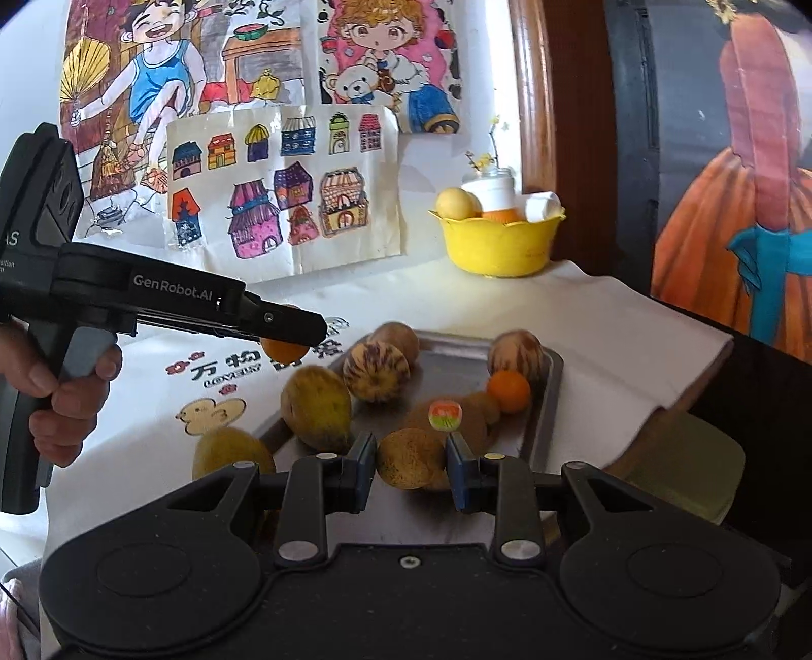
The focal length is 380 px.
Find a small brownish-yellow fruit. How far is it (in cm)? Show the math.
Pixel: (410, 459)
Opposite edges: (410, 428), (410, 489)
Size in pixels = 489 − 428 = 61 px
Physical size ≈ 2.2 cm
Distance = focal length × physical size ÷ size in pixels = 380 × 2.2 ÷ 61 = 13.7 cm
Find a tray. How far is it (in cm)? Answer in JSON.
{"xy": [452, 365], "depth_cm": 36.2}
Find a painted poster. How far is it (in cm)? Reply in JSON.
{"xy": [390, 54], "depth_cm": 48.0}
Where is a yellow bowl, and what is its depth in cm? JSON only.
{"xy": [480, 246], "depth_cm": 52.7}
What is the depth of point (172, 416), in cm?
31.1
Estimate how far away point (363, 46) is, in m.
0.46
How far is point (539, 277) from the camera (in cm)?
56.8
